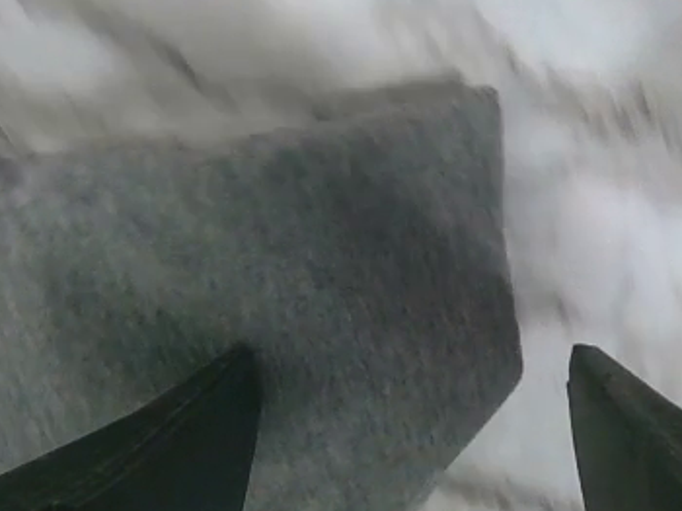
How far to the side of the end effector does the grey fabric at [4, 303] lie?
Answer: Left by 0.070 m
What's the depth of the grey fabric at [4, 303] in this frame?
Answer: 0.132 m
